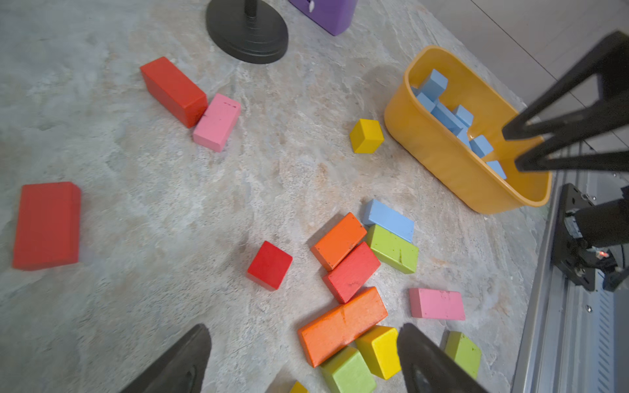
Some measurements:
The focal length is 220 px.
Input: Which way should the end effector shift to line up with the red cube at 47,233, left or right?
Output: left
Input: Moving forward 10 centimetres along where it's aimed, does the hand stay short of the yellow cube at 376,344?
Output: no
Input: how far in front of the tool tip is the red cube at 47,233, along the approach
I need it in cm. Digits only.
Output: 6.9
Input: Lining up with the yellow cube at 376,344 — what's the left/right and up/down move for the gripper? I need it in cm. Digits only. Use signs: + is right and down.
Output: 5.9, 9.4
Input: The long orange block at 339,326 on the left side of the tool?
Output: no
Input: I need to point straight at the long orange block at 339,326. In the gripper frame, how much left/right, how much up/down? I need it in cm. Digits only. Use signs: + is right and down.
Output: 2.9, 9.1
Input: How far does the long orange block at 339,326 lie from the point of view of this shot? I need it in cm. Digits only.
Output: 19.5
